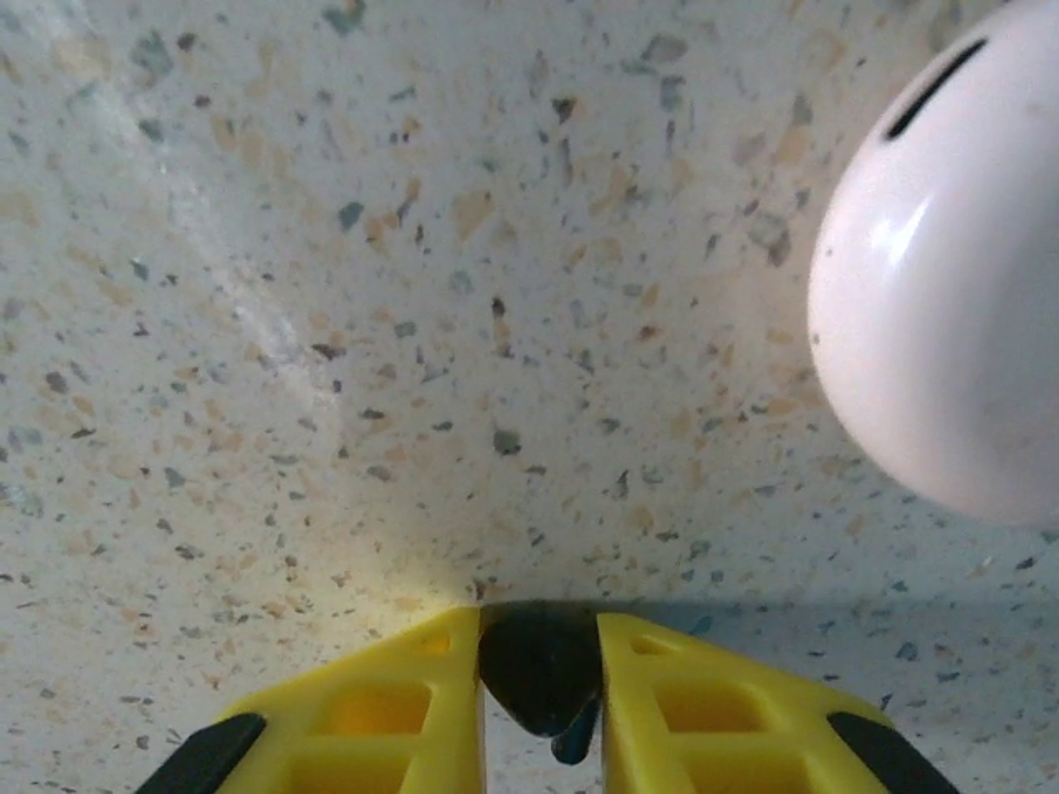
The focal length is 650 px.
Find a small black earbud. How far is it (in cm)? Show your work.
Location: (535, 659)
Opposite edges: (540, 602), (540, 736)
Span in pixels = 736 - 602 = 134 px
True span ~ 1.7 cm
Distance from the camera = focal length * true span / span in pixels = 650 * 1.7 / 134 = 8.2 cm
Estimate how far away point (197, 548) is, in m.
0.086
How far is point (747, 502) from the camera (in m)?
0.082
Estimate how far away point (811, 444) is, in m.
0.078
